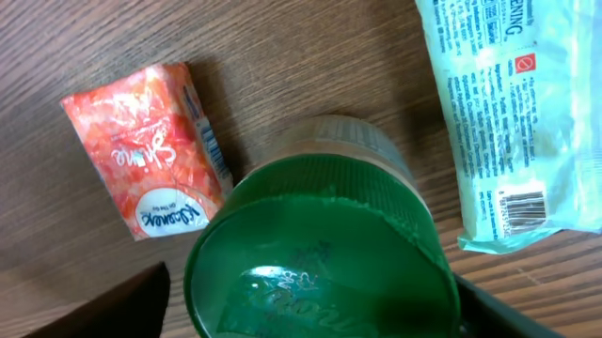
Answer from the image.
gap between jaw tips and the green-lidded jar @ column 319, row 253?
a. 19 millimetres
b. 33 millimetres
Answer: b.
